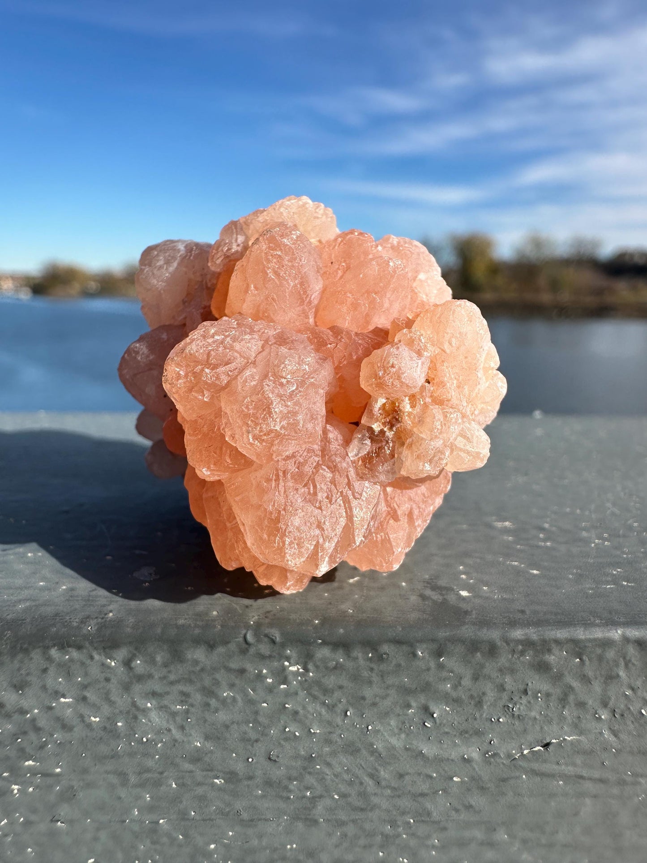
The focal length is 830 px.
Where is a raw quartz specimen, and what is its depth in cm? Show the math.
Location: (309, 391)
Edge pixels: (195, 242), (416, 536)
Size in the image = sqrt((416 - 195)^2 + (536 - 242)^2) = 368 px
True size: about 6.5 cm
Distance from the camera = focal length * true size / size in the image = 830 * 6.5 / 368 = 14.7 cm
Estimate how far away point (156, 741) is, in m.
0.141
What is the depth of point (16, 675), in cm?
14.3
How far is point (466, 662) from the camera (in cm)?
14.7
